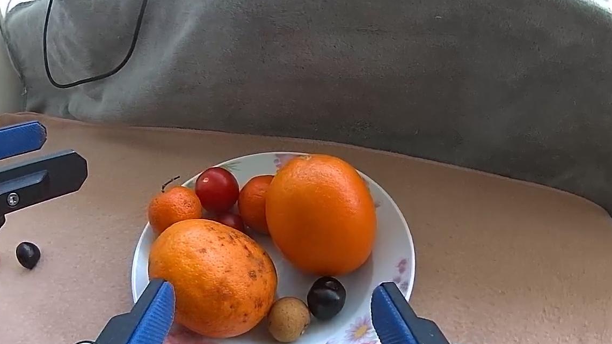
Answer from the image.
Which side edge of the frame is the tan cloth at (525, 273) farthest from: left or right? Left
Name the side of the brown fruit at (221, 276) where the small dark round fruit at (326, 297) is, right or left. Right
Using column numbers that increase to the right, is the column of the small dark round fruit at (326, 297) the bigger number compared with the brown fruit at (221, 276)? Yes
